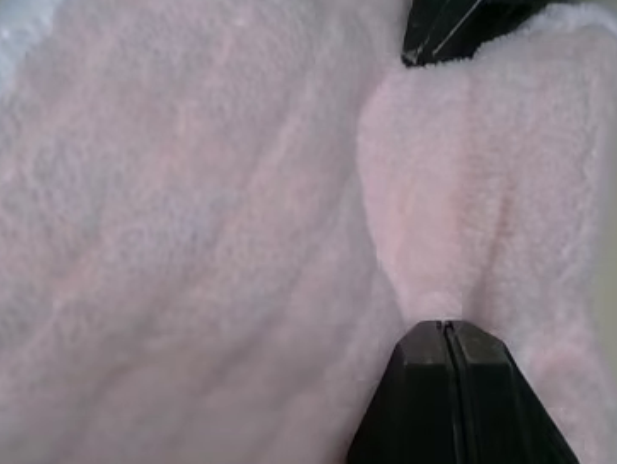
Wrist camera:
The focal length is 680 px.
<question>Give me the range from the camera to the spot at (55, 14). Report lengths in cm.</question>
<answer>That's 19 cm.</answer>
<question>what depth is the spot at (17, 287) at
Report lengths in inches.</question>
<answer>Roughly 6 in from the viewpoint.</answer>
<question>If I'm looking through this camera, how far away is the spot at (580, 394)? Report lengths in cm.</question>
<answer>The camera is 15 cm from the spot at (580, 394).</answer>
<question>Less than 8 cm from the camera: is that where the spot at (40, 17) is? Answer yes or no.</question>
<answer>No.</answer>
